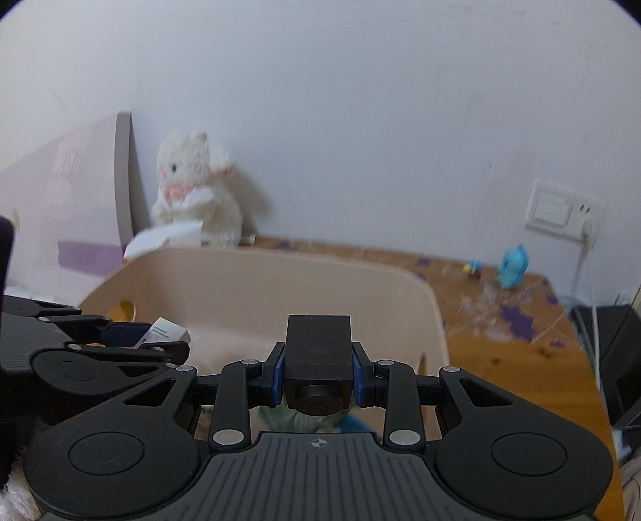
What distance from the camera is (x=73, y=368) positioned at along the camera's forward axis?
95 millimetres

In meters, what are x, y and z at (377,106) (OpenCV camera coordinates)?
(0.089, -0.265, 0.392)

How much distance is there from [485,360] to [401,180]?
0.976 ft

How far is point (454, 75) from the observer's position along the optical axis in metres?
0.331

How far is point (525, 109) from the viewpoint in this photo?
0.321m

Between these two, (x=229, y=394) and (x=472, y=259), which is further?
(x=472, y=259)

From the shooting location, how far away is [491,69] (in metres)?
0.305

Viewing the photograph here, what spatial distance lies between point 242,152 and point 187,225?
19.8 centimetres

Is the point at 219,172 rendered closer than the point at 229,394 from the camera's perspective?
No

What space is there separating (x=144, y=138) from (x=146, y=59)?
179mm

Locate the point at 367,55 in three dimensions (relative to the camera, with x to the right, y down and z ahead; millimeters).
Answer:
(73, -336, 349)

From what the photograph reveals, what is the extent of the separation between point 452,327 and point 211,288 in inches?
11.60

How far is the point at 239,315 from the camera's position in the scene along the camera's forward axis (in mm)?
318

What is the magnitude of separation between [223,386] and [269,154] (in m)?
0.470

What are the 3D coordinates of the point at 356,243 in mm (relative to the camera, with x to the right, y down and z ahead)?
(68, -68, 531)

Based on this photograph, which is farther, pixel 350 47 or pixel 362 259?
pixel 362 259

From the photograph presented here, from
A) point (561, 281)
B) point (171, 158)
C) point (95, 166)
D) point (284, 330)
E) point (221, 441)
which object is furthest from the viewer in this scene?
point (95, 166)

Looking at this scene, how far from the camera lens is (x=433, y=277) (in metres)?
0.449

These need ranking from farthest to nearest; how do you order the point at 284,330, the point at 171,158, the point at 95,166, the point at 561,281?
the point at 95,166, the point at 561,281, the point at 171,158, the point at 284,330

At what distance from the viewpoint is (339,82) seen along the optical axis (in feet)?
1.259

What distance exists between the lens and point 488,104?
0.339m

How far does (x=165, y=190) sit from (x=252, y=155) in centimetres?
16.2

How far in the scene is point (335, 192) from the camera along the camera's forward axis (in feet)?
1.599
